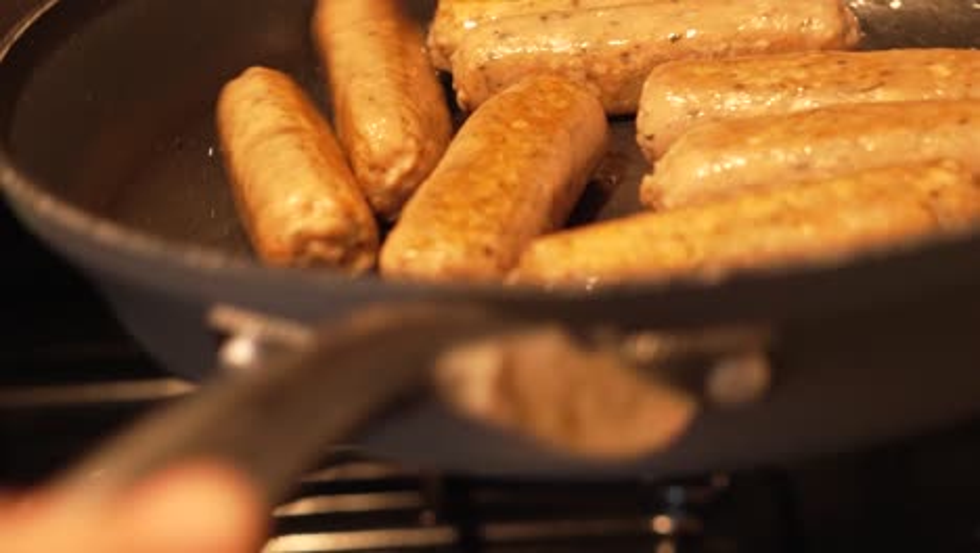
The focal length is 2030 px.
camera range to the pan handle at column 290, row 403 ... 42 centimeters
depth reading for the sausage at column 499, row 185 ... 59 centimeters
